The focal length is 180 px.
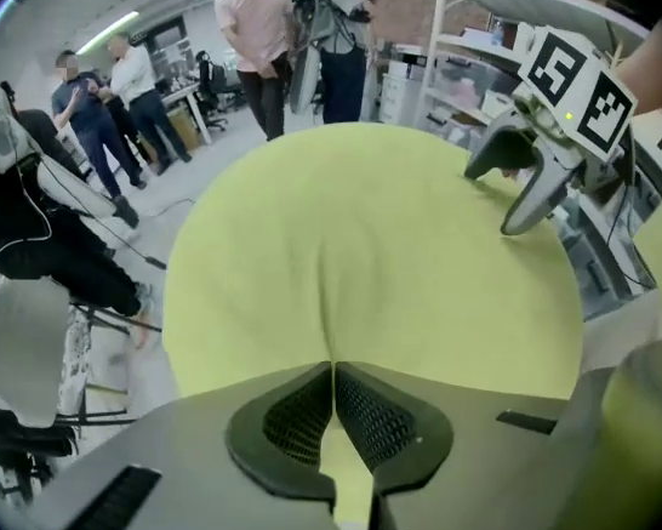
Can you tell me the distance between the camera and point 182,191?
130.6 cm

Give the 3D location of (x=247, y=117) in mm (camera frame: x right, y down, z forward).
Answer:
(-1278, -2311, 2257)

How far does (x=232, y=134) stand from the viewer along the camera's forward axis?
6.258 feet

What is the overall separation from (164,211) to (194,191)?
310mm

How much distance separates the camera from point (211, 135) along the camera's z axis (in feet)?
6.46

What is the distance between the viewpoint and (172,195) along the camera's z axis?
1.28m

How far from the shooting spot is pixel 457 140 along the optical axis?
982mm

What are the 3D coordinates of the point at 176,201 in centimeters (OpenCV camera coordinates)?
(-129.7, -54.3, 122.8)

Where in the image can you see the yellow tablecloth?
(371, 244)

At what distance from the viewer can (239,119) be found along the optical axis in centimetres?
222.8

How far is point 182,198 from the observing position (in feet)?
4.10

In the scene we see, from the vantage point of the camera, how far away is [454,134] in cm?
97.4

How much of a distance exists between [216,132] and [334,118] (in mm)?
2052
